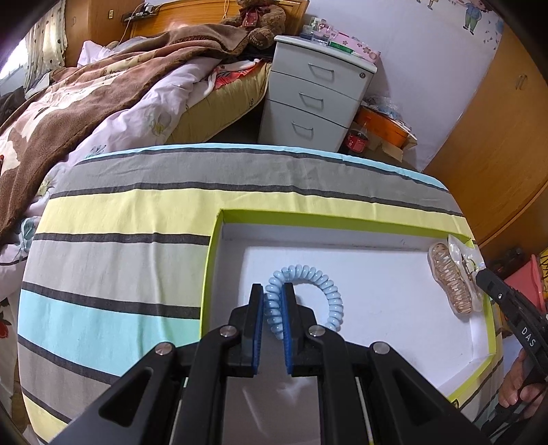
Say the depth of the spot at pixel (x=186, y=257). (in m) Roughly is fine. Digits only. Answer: 0.13
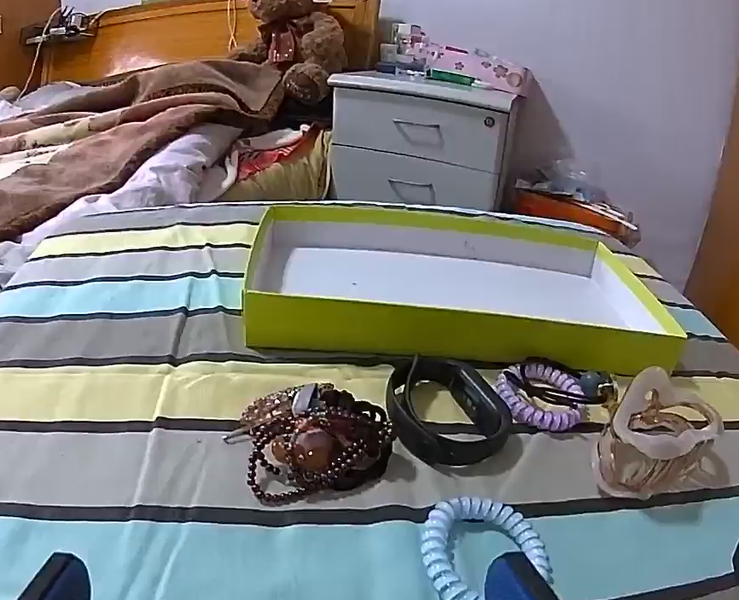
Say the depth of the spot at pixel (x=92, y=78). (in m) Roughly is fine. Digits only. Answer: 1.78
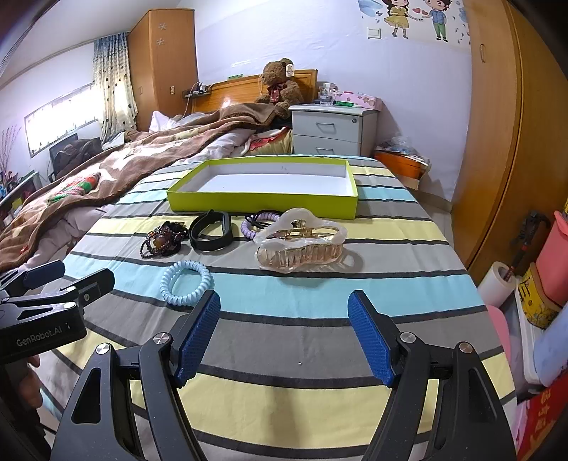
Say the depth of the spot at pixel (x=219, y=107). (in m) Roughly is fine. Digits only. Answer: 1.77
